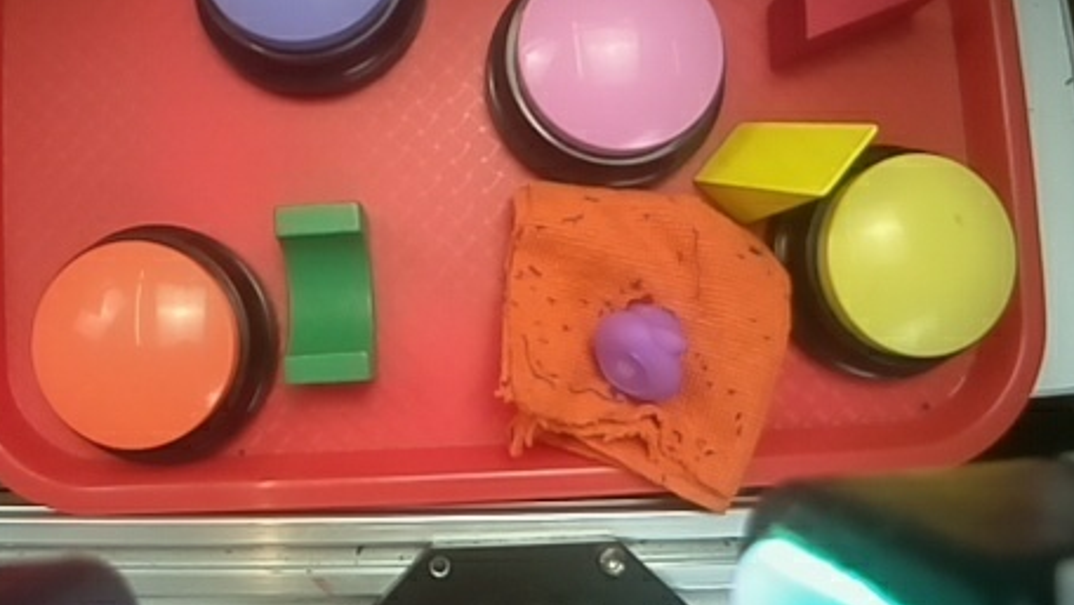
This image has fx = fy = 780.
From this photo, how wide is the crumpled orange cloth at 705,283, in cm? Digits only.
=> 10.0
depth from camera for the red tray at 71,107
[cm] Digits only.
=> 29.1
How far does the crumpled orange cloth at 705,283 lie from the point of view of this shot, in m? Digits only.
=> 0.266
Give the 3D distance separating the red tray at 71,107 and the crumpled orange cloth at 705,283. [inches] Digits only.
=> 9.6
